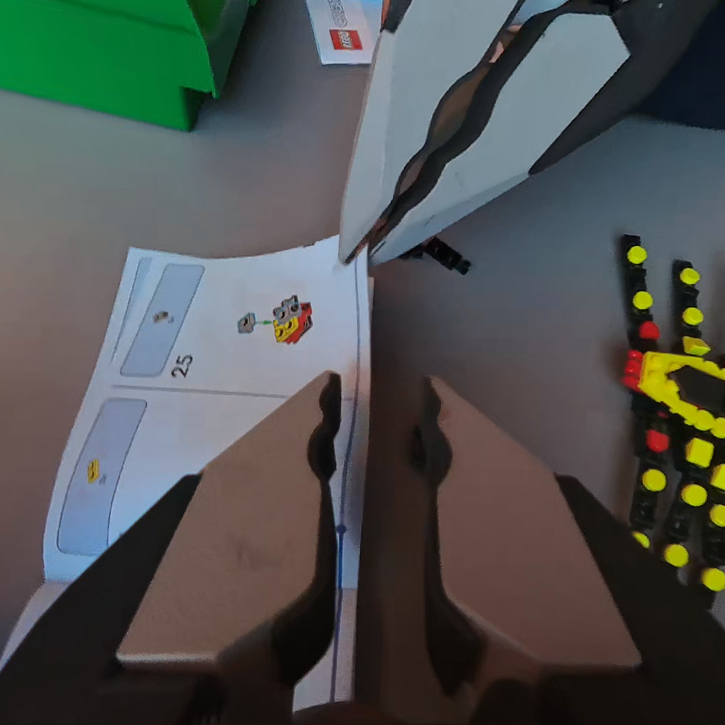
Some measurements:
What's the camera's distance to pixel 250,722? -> It's about 5.2cm away.
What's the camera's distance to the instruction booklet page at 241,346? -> It's about 19.5cm away.
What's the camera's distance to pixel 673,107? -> It's about 28.2cm away.
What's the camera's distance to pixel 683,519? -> It's about 17.7cm away.
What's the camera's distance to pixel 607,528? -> It's about 7.8cm away.
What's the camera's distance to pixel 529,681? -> It's about 5.7cm away.
